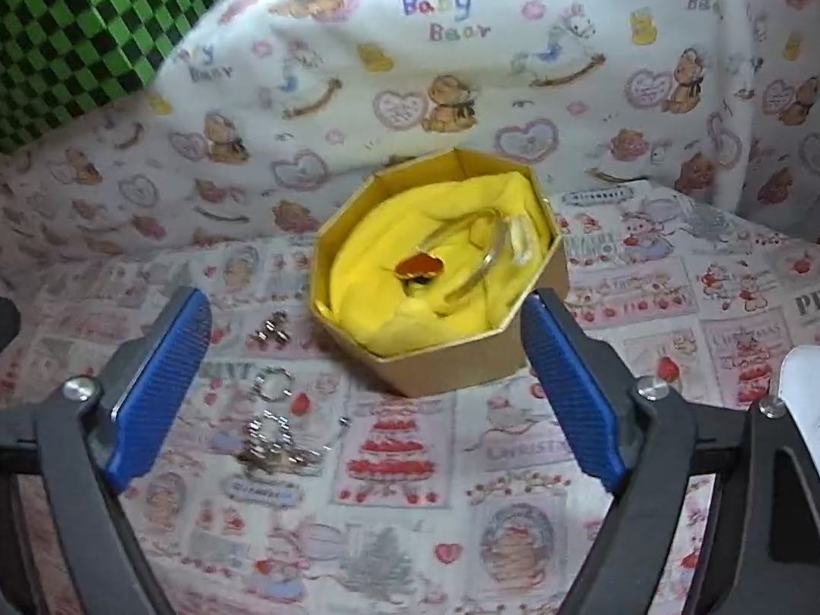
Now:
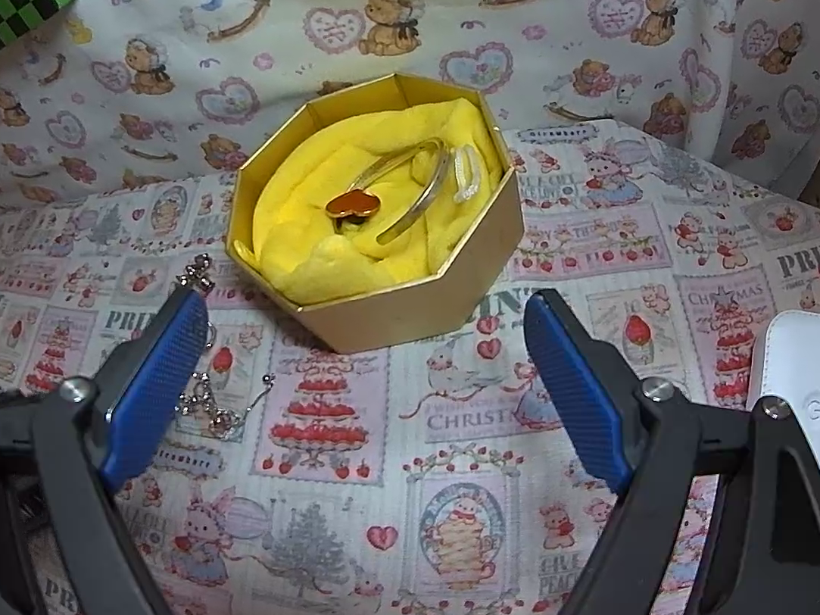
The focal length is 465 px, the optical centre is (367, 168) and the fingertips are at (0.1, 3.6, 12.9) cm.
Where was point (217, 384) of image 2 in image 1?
[295, 426]
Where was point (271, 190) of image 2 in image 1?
[345, 254]
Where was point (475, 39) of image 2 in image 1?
[525, 116]
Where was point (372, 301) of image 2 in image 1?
[442, 352]
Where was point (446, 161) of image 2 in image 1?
[503, 230]
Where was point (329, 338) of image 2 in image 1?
[402, 385]
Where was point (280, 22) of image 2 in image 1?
[351, 102]
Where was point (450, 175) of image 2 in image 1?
[507, 242]
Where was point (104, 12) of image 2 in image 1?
[184, 88]
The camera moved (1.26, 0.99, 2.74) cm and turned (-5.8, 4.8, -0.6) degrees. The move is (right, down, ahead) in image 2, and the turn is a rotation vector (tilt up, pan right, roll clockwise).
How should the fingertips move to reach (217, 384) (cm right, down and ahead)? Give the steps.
In image 1: (295, 426)
Lens distortion: too large to triangulate
Depth by eye ≈ 17.9 cm
Right of the camera ≈ -6.5 cm
Down from the camera ≈ 9.4 cm
From the fingertips = (right, down, depth) - fingertips = (-6.5, 9.4, 17.9) - (0.1, 3.6, 12.9) = (-6.6, 5.8, 5.0) cm
Is that point where the fingertips would close? no
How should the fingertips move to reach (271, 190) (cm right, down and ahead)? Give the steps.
In image 1: (345, 254)
Lens distortion: small
Without the rotation = (345, 254) rotated by (5.8, -4.8, 0.6) degrees = (306, 206)
Shift in x = 306 - 271 = 35 px
Pixels from centre = 306 - 367 = -61 px
Depth = (focal length * move right - pixels from centre * move ahead) / shift = (465 * 1.26 - (-61) * 2.74) / 35 = (585.9 - (-167.14)) / 35 = 753.04 / 35 = 21.5 cm
Right of the camera = (x - centre x) * depth / focal length = (271 - 367) * 21.5 / 465 = -4.4 cm
Down from the camera = (y - centre y) * depth / focal length = (190 - 168) * 21.5 / 465 = 1.0 cm
From the fingertips = (right, down, depth) - fingertips = (-4.4, 1.0, 21.5) - (0.1, 3.6, 12.9) = (-4.5, -2.6, 8.6) cm
Is that point where the fingertips would close? no
